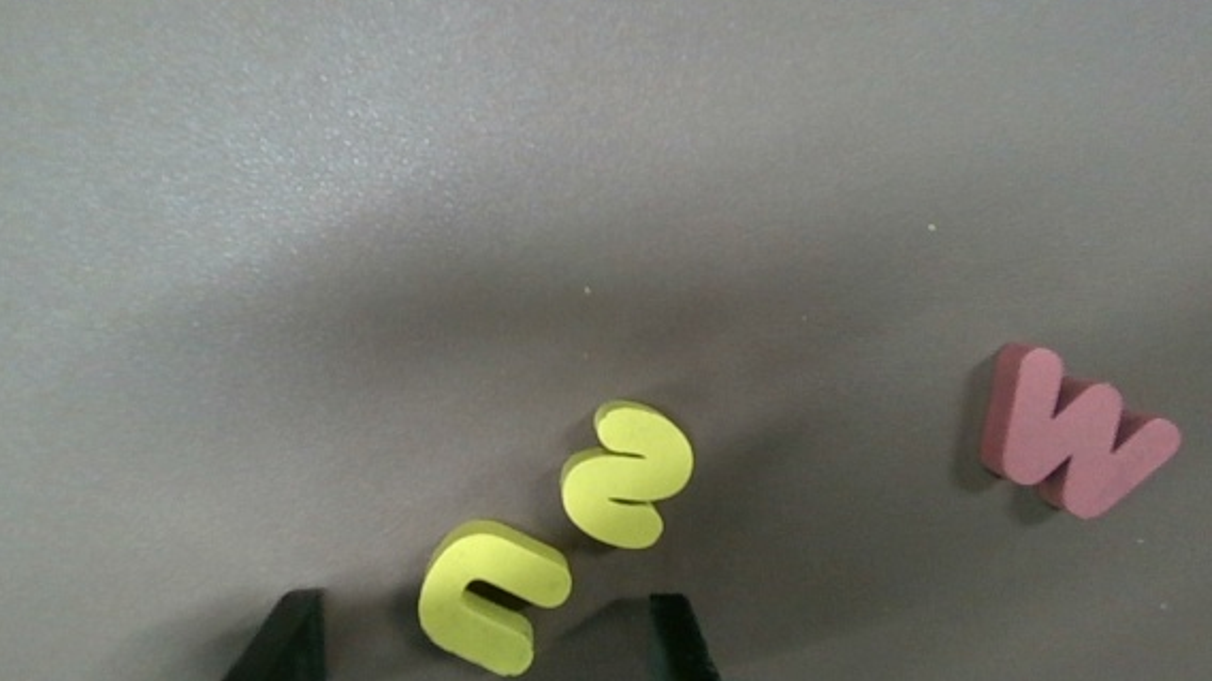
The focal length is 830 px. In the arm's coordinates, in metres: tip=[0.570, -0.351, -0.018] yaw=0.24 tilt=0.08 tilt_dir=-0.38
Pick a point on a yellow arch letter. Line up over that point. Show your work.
Yellow arch letter: pixel (453, 605)
Where the gripper would land: (483, 631)
Gap right in the image ~ -0.005 m
Gap up in the image ~ 0.014 m
Image right, in the arm's axes = (cos(yaw), sin(yaw)) = (cos(0.24), sin(0.24)) = (0.971, 0.238)
Image up, in the arm's axes = (-sin(yaw), cos(yaw)) = (-0.238, 0.971)
Move = gap right * image right + gap up * image up = -0.005 * (0.971, 0.238) + 0.014 * (-0.238, 0.971) = (-0.008, 0.012) m
New position = tip + move = (0.570, -0.351) + (-0.008, 0.012) = (0.562, -0.339) m
Length of the move = sqrt((-0.008)**2 + 0.012**2) = 0.014 m
Lined up before moving (within 0.02 m)? 0.014 < 0.02, so yes
